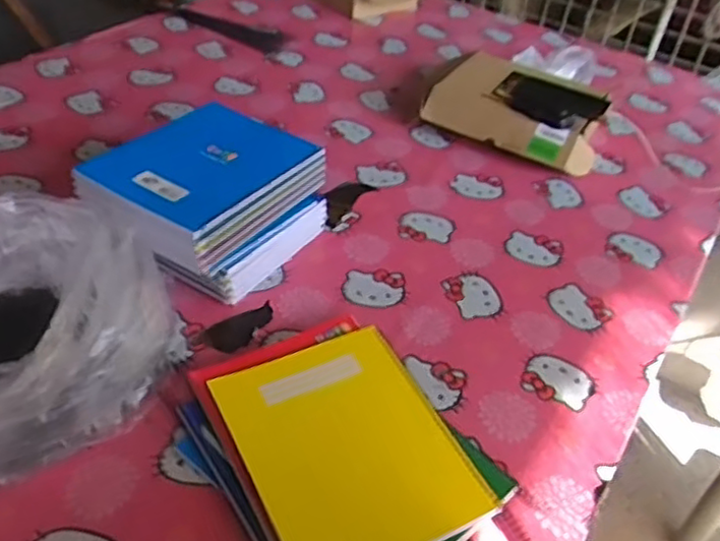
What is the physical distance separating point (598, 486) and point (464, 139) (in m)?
0.699

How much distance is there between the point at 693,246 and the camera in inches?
43.76

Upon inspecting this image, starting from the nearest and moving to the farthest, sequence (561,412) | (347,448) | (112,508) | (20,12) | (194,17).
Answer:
1. (112,508)
2. (347,448)
3. (561,412)
4. (194,17)
5. (20,12)

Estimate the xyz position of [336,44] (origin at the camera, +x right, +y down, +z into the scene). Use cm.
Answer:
(-5.4, -51.4, 157.8)

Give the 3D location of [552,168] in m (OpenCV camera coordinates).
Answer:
(0.328, -0.174, 1.181)

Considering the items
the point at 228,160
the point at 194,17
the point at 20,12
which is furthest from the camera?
the point at 20,12

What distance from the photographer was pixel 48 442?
0.640 metres

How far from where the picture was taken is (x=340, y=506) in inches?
26.55

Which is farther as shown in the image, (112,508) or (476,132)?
(476,132)

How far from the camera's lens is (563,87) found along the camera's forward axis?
1.315 meters

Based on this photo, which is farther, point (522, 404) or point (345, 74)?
point (345, 74)

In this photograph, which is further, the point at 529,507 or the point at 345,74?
the point at 345,74

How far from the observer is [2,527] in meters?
0.617

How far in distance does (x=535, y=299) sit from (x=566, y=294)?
0.180ft

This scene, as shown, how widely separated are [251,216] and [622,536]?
1.335 metres

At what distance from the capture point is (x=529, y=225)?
110.9 centimetres

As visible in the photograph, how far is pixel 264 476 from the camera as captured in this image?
68.5cm

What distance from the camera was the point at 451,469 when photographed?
674mm

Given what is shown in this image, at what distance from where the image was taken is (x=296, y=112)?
4.202 feet

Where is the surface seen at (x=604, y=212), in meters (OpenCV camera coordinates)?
(0.401, -0.096, 1.137)

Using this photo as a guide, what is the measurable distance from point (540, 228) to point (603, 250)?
10.5cm

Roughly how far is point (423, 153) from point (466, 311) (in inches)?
14.08

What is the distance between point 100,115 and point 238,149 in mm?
437
